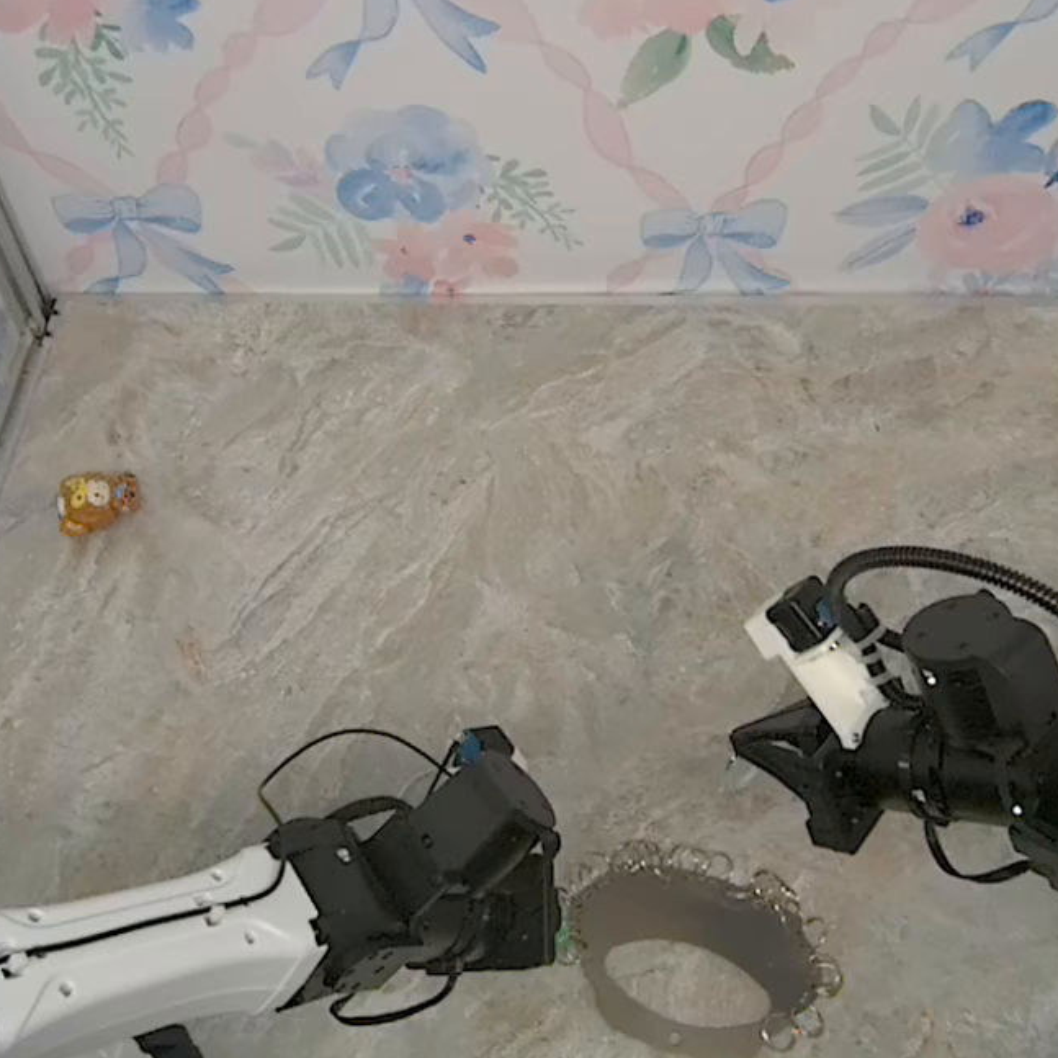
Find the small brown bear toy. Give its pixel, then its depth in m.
(85, 502), 1.040 m
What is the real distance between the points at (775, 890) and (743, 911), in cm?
2.8
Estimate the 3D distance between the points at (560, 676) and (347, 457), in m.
0.291
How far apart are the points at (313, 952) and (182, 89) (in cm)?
77.3
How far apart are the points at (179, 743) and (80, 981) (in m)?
0.462
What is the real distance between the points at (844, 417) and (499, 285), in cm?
37.6
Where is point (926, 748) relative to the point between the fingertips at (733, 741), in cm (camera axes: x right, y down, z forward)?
8.8, -2.6, -11.6
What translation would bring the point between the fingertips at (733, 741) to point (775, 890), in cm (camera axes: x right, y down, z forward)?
4.2, 12.6, 8.0
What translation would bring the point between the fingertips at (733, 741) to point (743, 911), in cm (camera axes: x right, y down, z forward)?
1.9, 14.0, 7.7
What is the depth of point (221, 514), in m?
1.075
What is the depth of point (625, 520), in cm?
107.6
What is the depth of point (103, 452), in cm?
111.9
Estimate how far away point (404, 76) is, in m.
1.071
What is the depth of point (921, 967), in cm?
84.1
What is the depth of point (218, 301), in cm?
124.8
